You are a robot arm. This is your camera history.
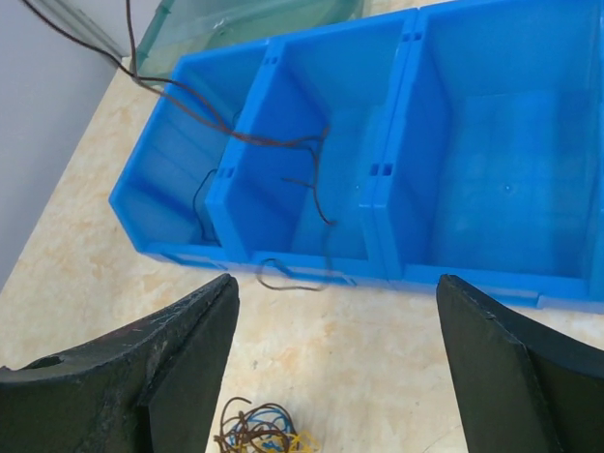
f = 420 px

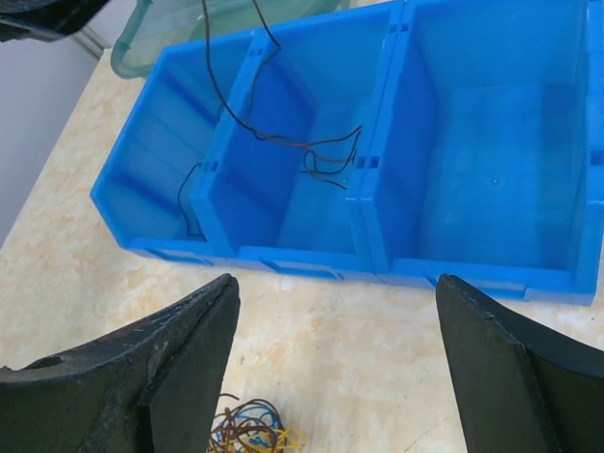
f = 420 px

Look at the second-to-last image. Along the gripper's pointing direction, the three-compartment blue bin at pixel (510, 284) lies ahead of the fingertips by 0.075 m.
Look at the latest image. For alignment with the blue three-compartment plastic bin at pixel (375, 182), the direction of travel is right.
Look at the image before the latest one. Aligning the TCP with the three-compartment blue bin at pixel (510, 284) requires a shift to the right.
